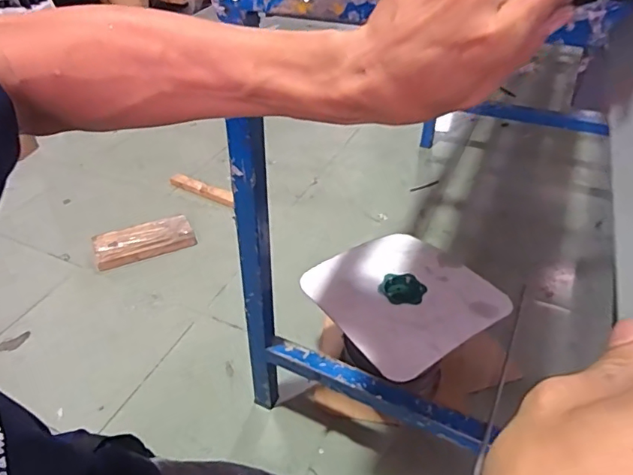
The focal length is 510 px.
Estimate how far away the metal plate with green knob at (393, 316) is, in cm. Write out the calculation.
Edge pixels: (300, 280), (512, 308)
Physical size ≈ 41.0 cm
Size in the image = √((512 − 300)² + (308 − 280)²) = 214 px
Depth = focal length × physical size ÷ size in the image = 510 × 41.0 ÷ 214 = 97.7 cm
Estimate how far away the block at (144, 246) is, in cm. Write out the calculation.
Edge pixels: (93, 255), (192, 228)
Physical size ≈ 29.5 cm
Size in the image = √((192 − 93)² + (255 − 228)²) = 103 px
Depth = focal length × physical size ÷ size in the image = 510 × 29.5 ÷ 103 = 146.1 cm
